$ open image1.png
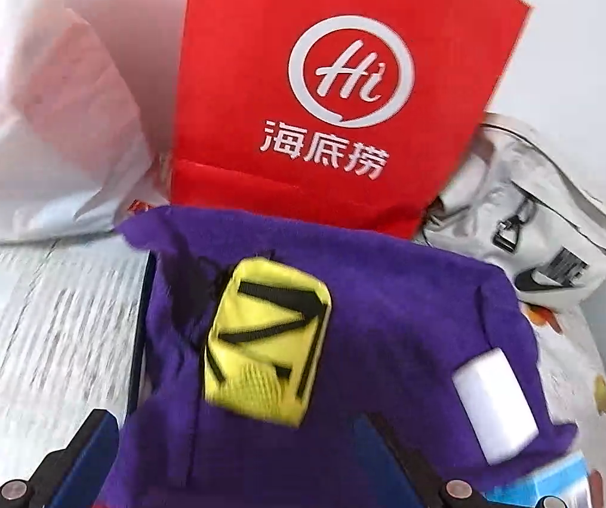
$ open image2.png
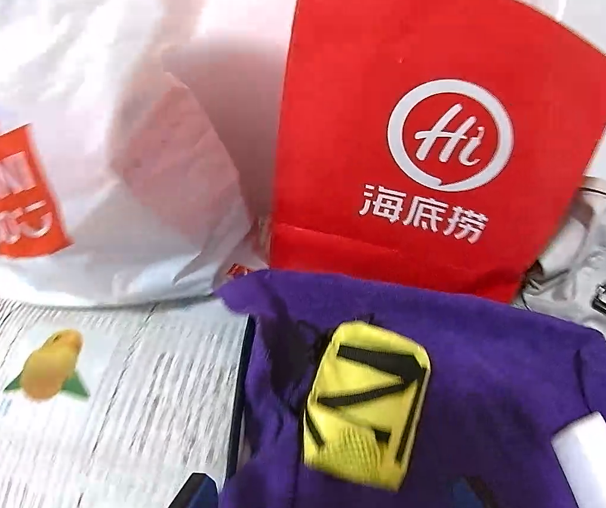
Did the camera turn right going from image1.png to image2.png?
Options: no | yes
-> no
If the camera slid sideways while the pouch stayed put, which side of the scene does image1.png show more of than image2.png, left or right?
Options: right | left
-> right
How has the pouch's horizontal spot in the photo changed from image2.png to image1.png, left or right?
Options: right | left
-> left
